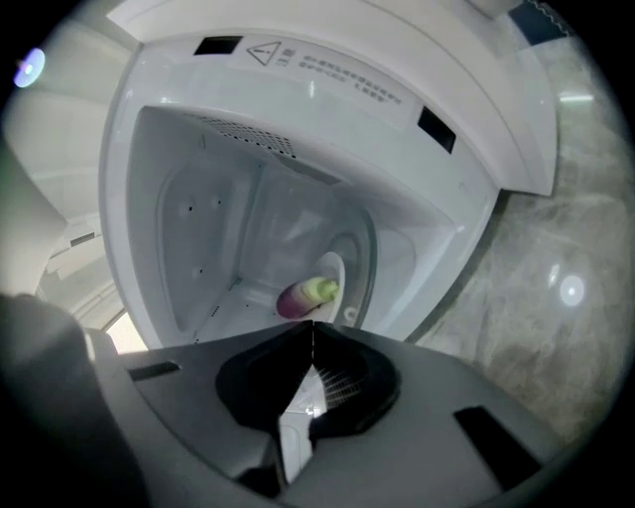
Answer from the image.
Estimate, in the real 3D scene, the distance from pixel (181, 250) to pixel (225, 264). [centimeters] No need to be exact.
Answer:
14 cm
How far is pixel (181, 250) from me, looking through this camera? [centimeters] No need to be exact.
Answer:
15 cm
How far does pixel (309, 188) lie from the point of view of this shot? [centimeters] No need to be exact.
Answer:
27 cm
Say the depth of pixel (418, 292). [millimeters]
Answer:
84 mm
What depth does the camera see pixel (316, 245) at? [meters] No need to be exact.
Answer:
0.32 m
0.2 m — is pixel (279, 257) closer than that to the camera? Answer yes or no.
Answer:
no
